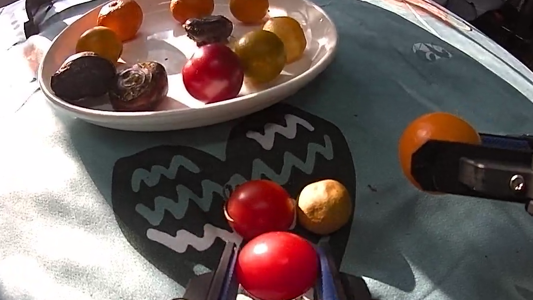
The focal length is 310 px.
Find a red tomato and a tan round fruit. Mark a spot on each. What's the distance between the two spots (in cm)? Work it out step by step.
Red tomato: at (276, 272), depth ≈ 10.5 cm
Tan round fruit: at (324, 206), depth ≈ 14.5 cm
Gap in the image plane ≈ 3.0 cm
Depth gap = 14.5 - 10.5 = 4.0 cm
Straight-line distance = √(gap in the image plane² + depth gap²) = √(3.0² + 4.0²) = 5.0 cm
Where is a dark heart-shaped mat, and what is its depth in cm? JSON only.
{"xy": [187, 175], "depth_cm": 17.2}
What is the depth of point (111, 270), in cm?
13.2
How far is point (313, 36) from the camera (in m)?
0.26
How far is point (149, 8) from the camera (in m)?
0.29
